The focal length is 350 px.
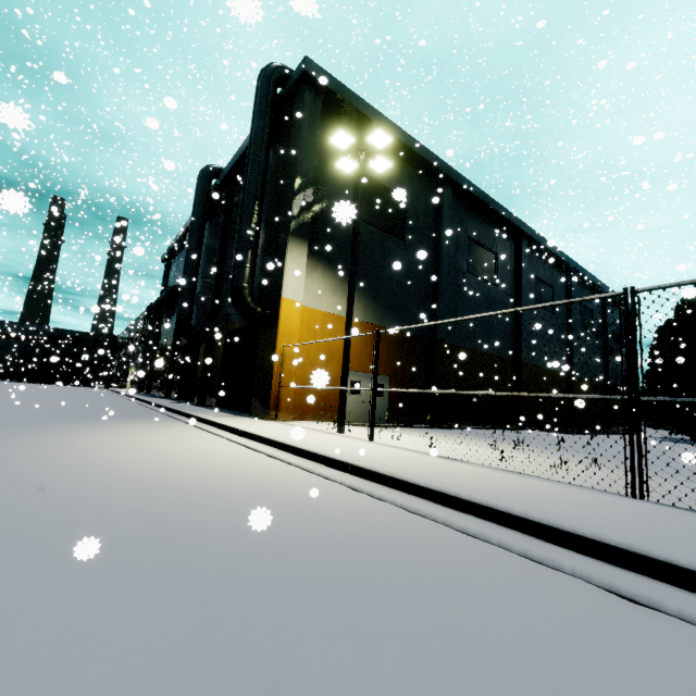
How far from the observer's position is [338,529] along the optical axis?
3.53 m

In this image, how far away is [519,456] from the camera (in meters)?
8.52

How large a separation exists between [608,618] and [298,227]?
14.9 m

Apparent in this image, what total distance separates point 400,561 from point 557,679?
52.3 inches

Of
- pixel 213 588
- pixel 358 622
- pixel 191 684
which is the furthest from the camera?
pixel 213 588

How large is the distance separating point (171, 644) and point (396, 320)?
58.3ft

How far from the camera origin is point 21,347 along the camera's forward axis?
221 ft

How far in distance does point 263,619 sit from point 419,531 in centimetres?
207

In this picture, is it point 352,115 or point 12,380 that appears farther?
point 12,380

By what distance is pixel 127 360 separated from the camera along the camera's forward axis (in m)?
56.0

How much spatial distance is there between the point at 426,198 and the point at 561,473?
18.8 meters

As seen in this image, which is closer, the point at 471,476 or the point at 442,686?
the point at 442,686

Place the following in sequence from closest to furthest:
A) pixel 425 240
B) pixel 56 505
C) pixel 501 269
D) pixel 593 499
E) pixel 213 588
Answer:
pixel 213 588 → pixel 56 505 → pixel 593 499 → pixel 425 240 → pixel 501 269

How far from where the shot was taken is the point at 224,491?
454cm

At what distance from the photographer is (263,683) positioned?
5.22 feet

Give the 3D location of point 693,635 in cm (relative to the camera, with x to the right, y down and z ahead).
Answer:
(217, 181, 219)

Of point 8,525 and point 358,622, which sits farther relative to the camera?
point 8,525

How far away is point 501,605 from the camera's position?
7.84ft

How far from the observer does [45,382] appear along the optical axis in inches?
2137

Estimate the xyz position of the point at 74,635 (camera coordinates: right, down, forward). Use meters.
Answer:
(-1.41, 1.48, 1.79)

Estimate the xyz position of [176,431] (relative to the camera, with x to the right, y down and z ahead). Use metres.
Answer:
(-5.11, 2.48, 10.38)

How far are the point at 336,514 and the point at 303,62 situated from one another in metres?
18.2

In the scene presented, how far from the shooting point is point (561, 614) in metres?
2.33
